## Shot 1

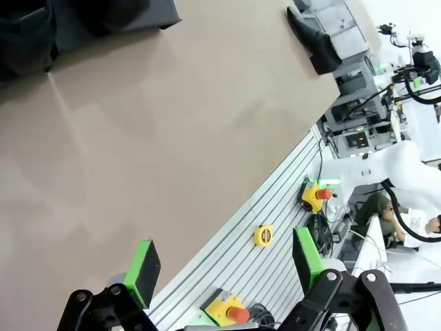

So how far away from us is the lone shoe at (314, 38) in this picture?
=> About 0.72 m.
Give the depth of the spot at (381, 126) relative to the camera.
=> Estimated at 2.29 m.
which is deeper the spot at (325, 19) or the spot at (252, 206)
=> The spot at (325, 19), it's more distant.
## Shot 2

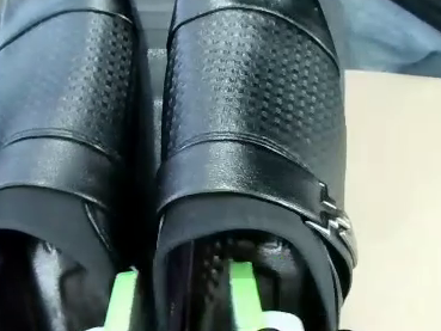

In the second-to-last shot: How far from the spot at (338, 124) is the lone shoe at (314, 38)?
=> It's about 2.04 m.
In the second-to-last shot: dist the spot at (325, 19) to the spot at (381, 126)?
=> Just about 1.85 m.
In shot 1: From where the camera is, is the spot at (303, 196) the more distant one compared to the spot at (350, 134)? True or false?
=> False.
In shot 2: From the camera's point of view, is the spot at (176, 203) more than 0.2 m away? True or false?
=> False.
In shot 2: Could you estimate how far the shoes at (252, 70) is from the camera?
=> It's about 0.16 m away.
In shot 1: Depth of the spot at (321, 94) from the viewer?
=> That's 0.79 m.
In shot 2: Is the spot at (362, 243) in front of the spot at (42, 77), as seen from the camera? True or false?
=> False.
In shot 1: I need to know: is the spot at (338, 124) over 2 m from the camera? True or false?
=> True.
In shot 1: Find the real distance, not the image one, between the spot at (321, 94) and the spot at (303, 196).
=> I'd say 0.35 m.
